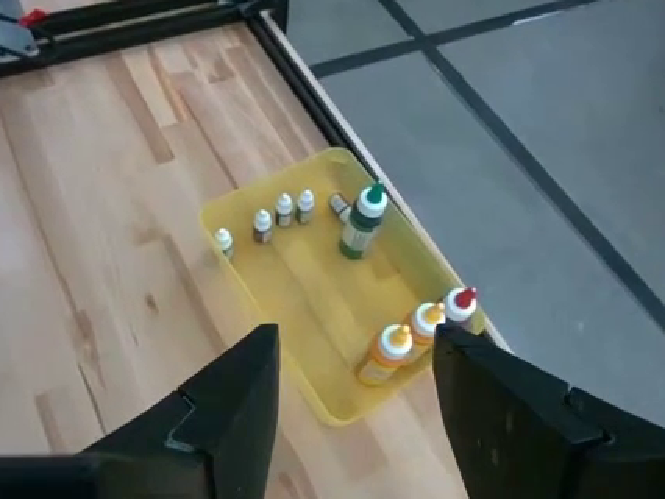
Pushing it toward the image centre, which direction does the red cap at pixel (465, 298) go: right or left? left
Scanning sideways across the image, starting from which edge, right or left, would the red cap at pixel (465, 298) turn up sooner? right
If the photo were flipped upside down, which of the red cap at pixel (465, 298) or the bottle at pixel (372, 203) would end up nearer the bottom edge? the bottle
